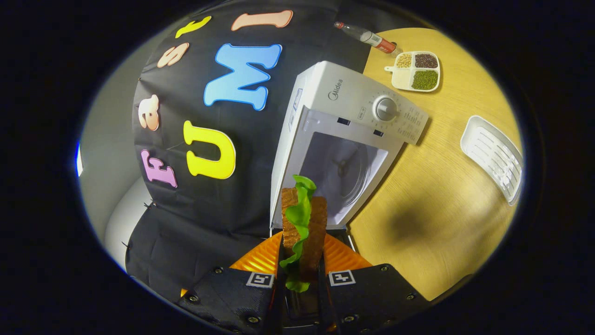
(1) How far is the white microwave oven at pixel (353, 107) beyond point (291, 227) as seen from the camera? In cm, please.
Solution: 6.6 centimetres more distance.
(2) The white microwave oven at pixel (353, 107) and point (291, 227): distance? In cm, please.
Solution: About 18.3 centimetres.
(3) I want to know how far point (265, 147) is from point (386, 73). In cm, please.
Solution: Just about 60.1 centimetres.
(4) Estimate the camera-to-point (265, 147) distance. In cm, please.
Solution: The camera is 66.1 centimetres from point (265, 147).
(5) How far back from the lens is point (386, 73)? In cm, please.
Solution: Depth: 31.3 centimetres.
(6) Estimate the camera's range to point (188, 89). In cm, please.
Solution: 44.5 centimetres.
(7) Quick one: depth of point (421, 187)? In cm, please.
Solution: I'd say 22.4 centimetres.
